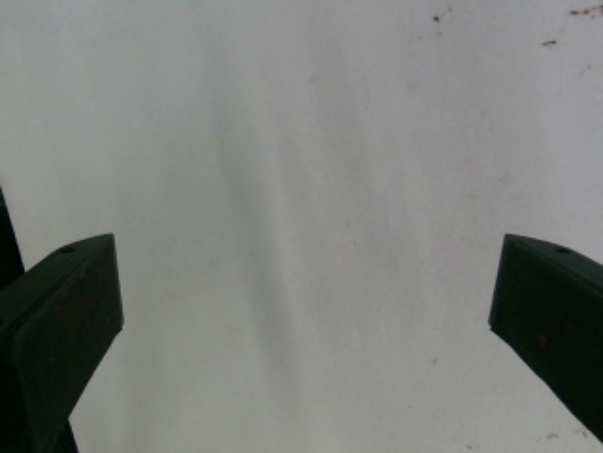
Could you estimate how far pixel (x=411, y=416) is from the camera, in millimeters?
177 mm

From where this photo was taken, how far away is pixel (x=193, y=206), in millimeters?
166 mm

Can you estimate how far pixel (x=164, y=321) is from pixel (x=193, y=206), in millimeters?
52 mm

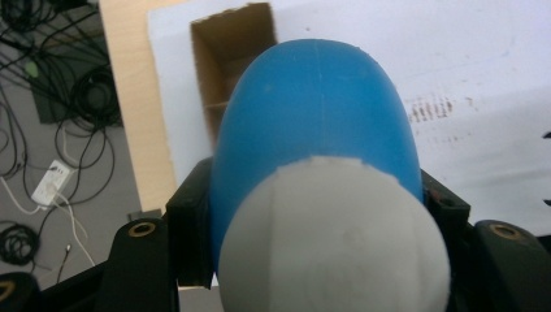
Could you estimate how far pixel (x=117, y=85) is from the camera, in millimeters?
524 mm

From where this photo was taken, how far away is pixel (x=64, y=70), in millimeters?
1183 mm

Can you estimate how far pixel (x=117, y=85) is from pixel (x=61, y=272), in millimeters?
1200 mm

